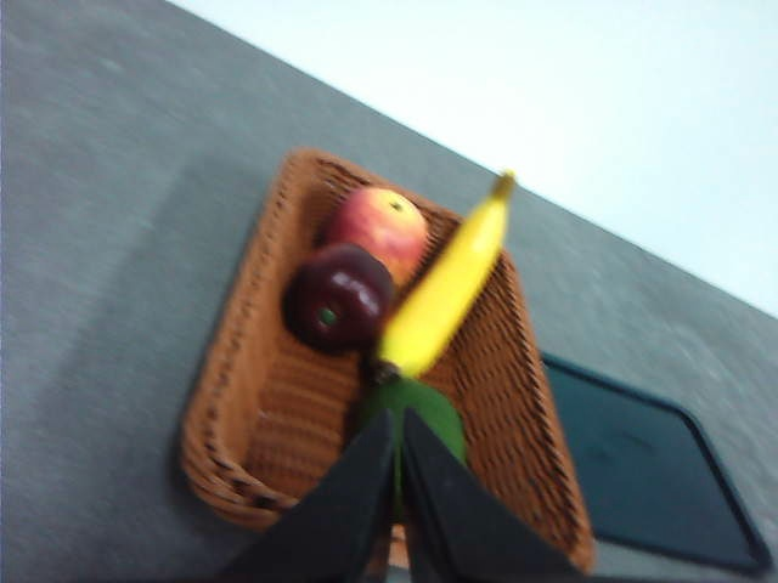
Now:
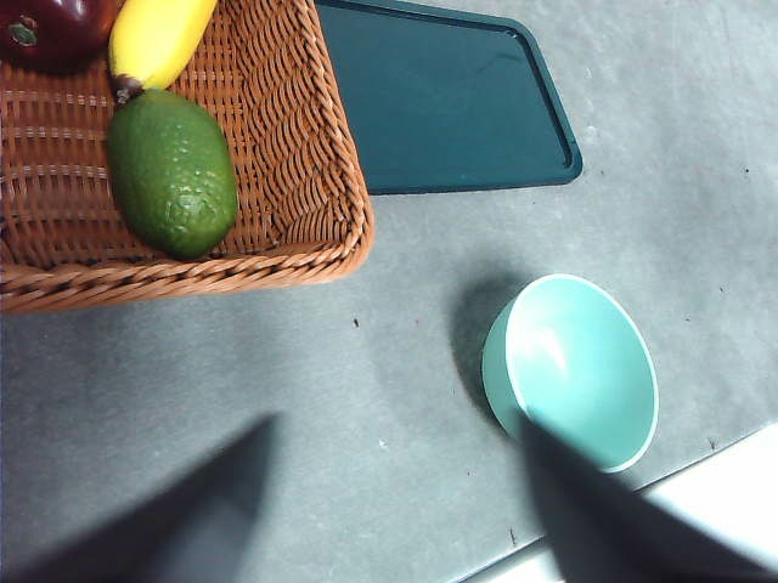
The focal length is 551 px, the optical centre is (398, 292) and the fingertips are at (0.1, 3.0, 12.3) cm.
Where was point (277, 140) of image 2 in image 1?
[488, 450]
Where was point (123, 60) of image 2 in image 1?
[391, 352]
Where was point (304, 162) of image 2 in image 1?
[516, 474]
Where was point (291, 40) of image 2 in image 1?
[514, 370]
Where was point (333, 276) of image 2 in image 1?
out of view
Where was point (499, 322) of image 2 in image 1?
out of view
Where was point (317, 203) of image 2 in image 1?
[529, 517]
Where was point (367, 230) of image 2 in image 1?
[588, 553]
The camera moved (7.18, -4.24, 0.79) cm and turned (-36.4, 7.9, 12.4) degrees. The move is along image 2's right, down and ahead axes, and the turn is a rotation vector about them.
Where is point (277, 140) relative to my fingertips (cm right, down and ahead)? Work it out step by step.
In image 1: (488, 450)
Lens distortion: small
Without the rotation = (488, 450) rotated by (36.4, -7.9, -12.4) degrees = (404, 74)
Shift in x = 404 − 277 = 127 px
Pixels from centre = 404 − 398 = 6 px
Depth = (focal length × move right − pixels from centre × move ahead) ÷ shift = (551 × 7.18 − 6 × 0.79) ÷ 127 = (3956.18 − 4.74) ÷ 127 = 3951.44 ÷ 127 = 31.1 cm
Right of the camera = (x − centre x) × depth ÷ focal length = (277 − 398) × 31.1 ÷ 551 = -6.8 cm
Down from the camera = (y − centre y) × depth ÷ focal length = (140 − 292) × 31.1 ÷ 551 = -8.6 cm
Offset = (right, down, depth) − fingertips = (-6.8, -8.6, 31.1) − (0.1, 3.0, 12.3) = (-6.9, -11.6, 18.8) cm
Would the fingertips close on that exact spot? no
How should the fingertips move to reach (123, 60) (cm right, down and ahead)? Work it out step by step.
In image 1: (391, 352)
Lens distortion: small
Without the rotation = (391, 352) rotated by (36.4, -7.9, -12.4) degrees = (277, -18)
Shift in x = 277 − 123 = 154 px
Pixels from centre = 277 − 398 = -121 px
Depth = (focal length × move right − pixels from centre × move ahead) ÷ shift = (551 × 7.18 − (-121) × 0.79) ÷ 154 = (3956.18 − (-95.59)) ÷ 154 = 4051.77 ÷ 154 = 26.3 cm
Right of the camera = (x − centre x) × depth ÷ focal length = (123 − 398) × 26.3 ÷ 551 = -13.1 cm
Down from the camera = (y − centre y) × depth ÷ focal length = (60 − 292) × 26.3 ÷ 551 = -11.1 cm
Offset = (right, down, depth) − fingertips = (-13.1, -11.1, 26.3) − (0.1, 3.0, 12.3) = (-13.2, -14.1, 14.0) cm
Would the fingertips close on that exact spot? no
